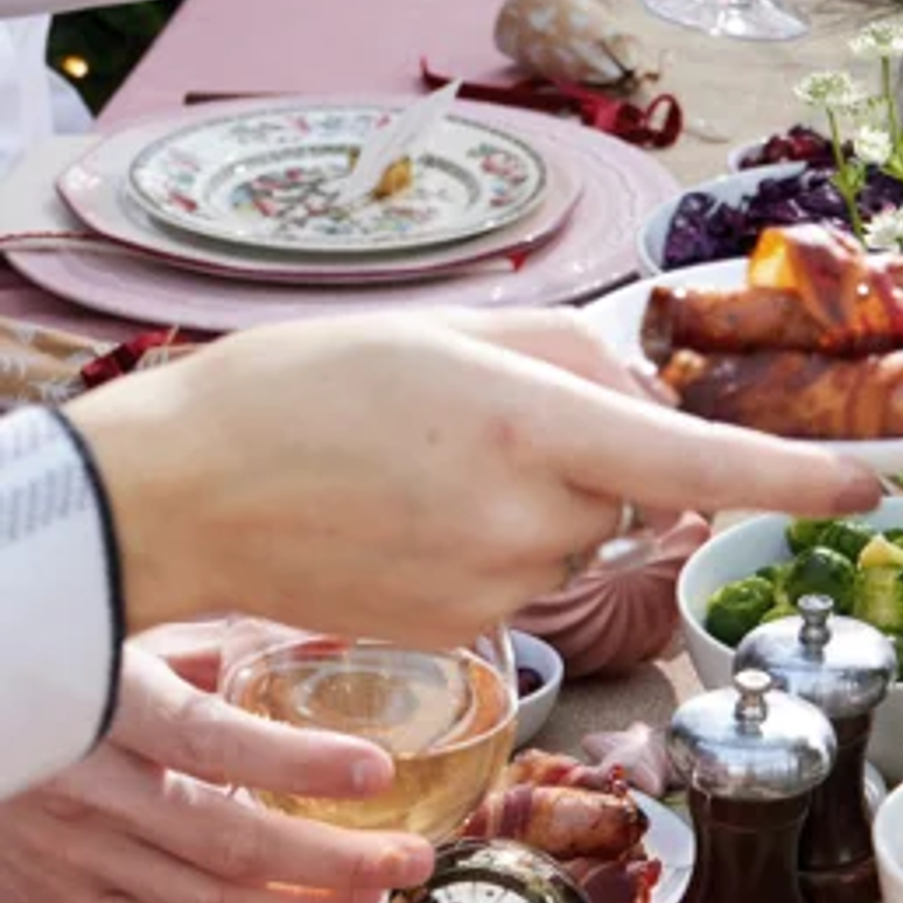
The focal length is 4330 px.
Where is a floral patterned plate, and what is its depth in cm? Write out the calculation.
Pixel: (309, 176)
Endpoints: (131, 176), (547, 183)
Size in pixels = sqrt((547 - 131)^2 + (183 - 176)^2) = 416 px
Real size ≈ 18.1 cm
Distance from the camera = focal length * real size / size in pixels = 4330 * 18.1 / 416 = 188.4 cm
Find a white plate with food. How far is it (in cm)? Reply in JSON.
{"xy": [862, 351], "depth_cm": 113.9}
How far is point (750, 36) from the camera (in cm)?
217.2
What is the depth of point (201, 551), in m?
1.09
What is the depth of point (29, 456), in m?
1.08
